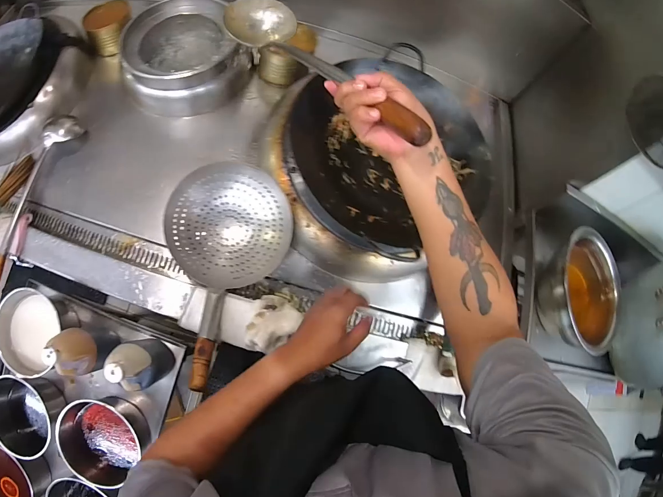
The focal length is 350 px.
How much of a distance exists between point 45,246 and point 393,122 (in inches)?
29.28

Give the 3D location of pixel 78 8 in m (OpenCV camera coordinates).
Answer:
(-0.805, -0.826, 0.728)

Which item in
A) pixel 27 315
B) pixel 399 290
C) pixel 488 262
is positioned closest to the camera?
pixel 488 262

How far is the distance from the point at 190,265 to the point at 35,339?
1.178 feet

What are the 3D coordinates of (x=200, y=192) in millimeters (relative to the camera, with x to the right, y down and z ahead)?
(-275, -120, 700)

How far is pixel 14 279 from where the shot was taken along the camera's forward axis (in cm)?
113.9

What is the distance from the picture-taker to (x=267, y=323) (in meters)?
0.62

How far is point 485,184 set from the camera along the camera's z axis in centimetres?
74.1

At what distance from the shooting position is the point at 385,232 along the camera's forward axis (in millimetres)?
697

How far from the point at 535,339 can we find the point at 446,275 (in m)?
0.56

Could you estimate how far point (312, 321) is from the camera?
1.524 feet

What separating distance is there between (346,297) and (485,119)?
0.62 meters

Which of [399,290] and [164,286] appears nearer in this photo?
[164,286]

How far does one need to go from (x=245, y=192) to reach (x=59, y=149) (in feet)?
1.81

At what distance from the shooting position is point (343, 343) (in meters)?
0.45

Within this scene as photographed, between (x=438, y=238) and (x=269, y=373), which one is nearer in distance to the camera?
(x=438, y=238)

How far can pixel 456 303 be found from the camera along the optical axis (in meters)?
0.38

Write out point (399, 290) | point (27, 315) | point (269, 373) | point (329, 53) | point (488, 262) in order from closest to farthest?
1. point (488, 262)
2. point (269, 373)
3. point (27, 315)
4. point (329, 53)
5. point (399, 290)

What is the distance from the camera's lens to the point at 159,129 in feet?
2.78

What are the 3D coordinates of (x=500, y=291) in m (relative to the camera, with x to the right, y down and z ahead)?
(0.197, 0.049, 0.370)

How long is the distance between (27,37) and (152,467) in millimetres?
1185

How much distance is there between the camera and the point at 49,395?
0.52 metres

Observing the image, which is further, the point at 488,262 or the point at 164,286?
the point at 164,286
